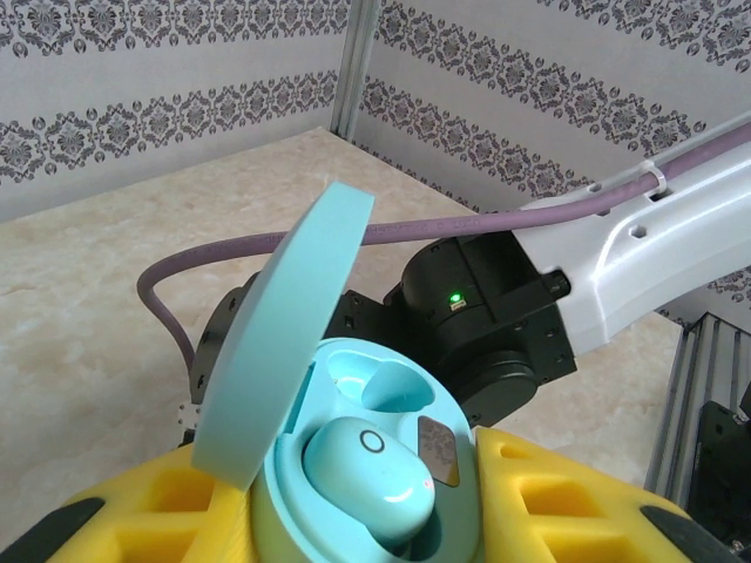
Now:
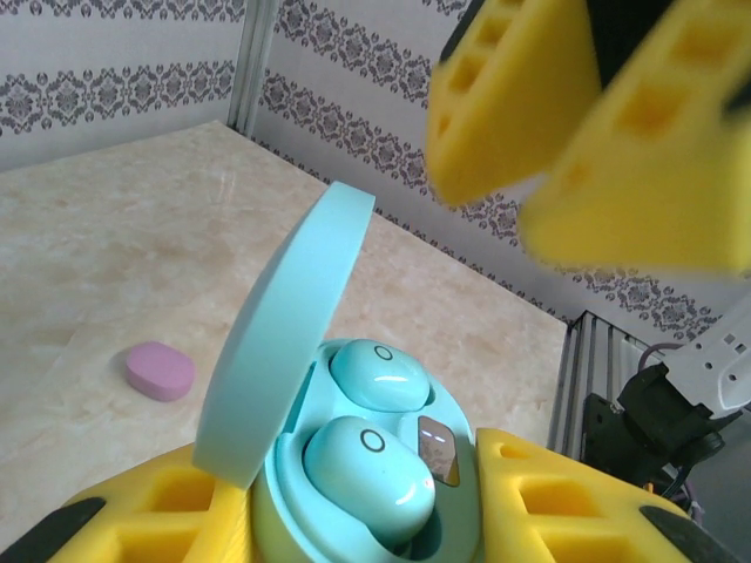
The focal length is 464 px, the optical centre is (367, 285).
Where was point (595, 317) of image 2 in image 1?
[718, 320]
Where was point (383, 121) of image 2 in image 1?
[479, 118]
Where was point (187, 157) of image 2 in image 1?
[293, 162]
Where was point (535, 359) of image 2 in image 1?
[643, 361]
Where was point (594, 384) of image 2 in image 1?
[714, 391]
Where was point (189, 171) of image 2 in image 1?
[295, 175]
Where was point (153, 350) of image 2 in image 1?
hidden
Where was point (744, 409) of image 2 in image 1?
out of view
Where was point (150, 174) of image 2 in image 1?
[262, 178]
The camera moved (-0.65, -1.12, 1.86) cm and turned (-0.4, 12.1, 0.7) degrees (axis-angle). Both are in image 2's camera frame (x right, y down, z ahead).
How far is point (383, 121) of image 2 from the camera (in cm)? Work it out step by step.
In image 1: (479, 118)
Lens distortion: small
Without the rotation = (479, 118) rotated by (0.4, -12.1, -0.7) degrees = (377, 118)
Parallax in x = 377 - 383 = -6 px, too small to triangulate
Estimated depth ≈ 79.2 cm
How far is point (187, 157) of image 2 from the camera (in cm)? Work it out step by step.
In image 1: (293, 162)
Lens distortion: small
Without the rotation = (293, 162) rotated by (0.4, -12.1, -0.7) degrees = (185, 153)
Parallax in y = 153 - 157 = -4 px, too small to triangulate
Estimated depth ≈ 71.3 cm
